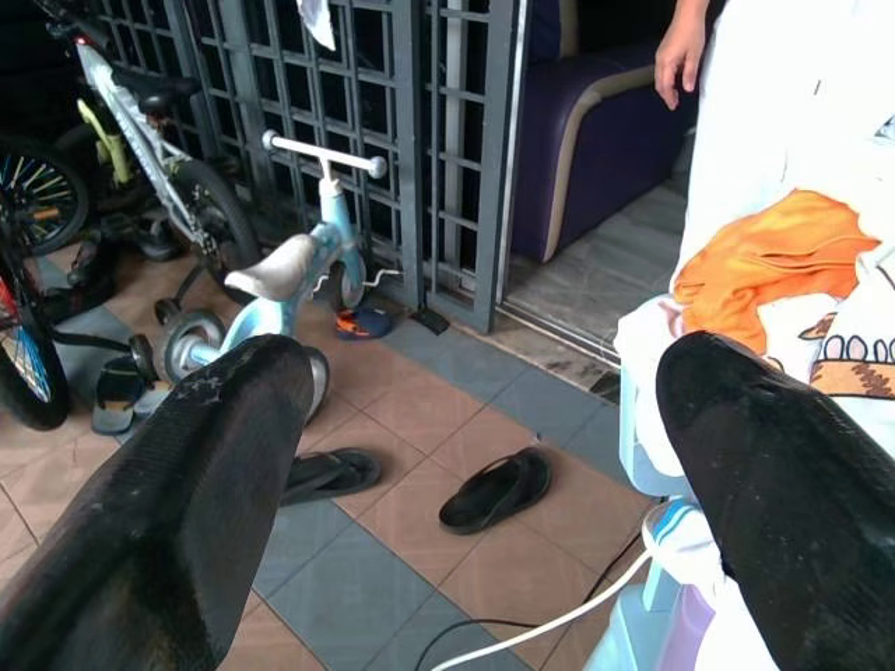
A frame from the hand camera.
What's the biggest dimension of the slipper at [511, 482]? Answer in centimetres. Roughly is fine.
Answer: 22
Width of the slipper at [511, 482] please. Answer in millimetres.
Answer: 93
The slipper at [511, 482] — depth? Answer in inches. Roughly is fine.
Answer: 39
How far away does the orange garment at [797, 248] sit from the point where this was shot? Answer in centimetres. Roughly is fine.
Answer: 32
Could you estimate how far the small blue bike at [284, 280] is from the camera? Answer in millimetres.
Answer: 1132
